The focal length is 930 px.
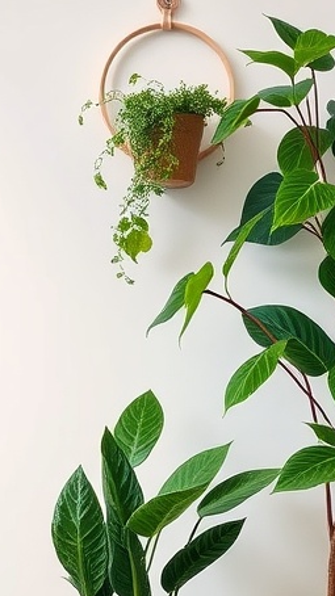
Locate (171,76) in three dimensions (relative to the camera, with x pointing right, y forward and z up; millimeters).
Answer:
(8, 1902, 424)

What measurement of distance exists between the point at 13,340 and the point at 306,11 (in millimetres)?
857

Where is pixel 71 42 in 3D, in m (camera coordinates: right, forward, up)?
(-0.19, 1.90, 0.49)

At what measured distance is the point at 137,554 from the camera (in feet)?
5.09

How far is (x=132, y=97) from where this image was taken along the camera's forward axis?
1.74 m

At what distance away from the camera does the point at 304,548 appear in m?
1.80

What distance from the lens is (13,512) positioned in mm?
1817

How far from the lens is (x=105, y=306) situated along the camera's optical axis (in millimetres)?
1858

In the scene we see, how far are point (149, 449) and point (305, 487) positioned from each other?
1.12ft

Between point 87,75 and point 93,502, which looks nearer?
point 93,502

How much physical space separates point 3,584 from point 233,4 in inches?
48.1

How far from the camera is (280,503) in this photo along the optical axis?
181 cm

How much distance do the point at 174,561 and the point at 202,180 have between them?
75 centimetres

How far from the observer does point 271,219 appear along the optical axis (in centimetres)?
173

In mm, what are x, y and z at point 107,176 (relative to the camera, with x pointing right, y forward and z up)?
(-118, 1876, 232)

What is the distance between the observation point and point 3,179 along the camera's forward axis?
189 centimetres

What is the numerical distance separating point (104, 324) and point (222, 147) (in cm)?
42

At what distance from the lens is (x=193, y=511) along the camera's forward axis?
1.81 m

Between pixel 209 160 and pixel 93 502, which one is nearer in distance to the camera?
pixel 93 502

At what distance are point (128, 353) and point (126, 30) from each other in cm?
62
